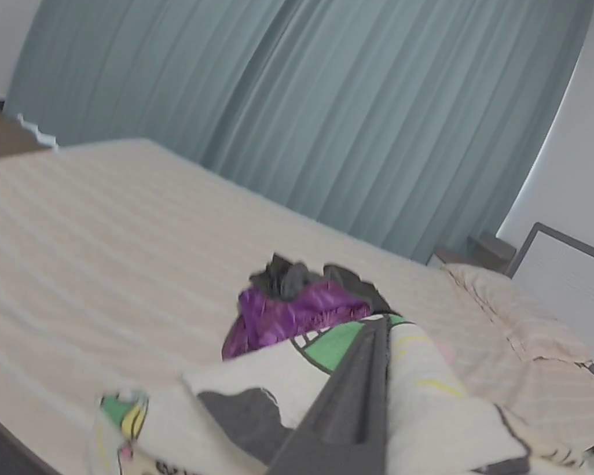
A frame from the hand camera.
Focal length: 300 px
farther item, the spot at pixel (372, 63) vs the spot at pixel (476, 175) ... The spot at pixel (476, 175)
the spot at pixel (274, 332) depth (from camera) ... 0.49 m
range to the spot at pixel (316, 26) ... 1.29 m
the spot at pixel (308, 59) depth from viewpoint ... 1.36 m
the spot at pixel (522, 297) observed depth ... 1.11 m
